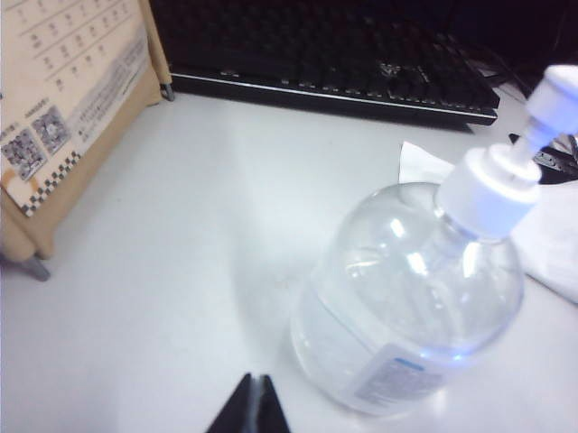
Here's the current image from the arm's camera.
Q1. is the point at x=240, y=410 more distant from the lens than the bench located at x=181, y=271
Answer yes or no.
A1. No

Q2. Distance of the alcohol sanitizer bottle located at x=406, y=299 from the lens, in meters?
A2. That's 0.147 m.

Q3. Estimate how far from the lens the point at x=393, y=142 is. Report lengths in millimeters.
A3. Somewhere near 401 mm.

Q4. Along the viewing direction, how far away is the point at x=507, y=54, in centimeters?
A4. Depth: 65.8 cm.

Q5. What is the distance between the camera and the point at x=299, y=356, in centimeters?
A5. I'd estimate 21.2 cm.

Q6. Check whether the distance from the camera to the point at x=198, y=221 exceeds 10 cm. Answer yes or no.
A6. Yes

